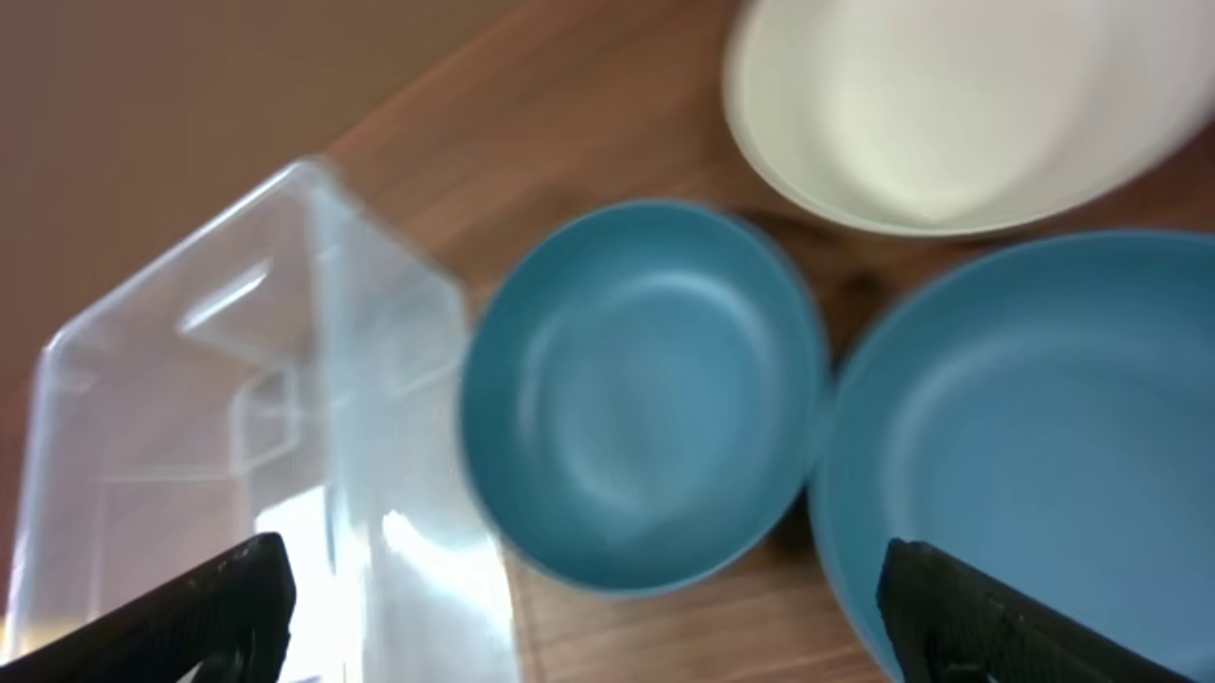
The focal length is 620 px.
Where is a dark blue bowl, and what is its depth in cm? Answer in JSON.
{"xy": [648, 369], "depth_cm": 35.8}
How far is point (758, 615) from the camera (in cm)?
29.6
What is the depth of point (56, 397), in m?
0.408
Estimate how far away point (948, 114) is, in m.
0.320
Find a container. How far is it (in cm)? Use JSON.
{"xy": [247, 386], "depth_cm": 50.7}
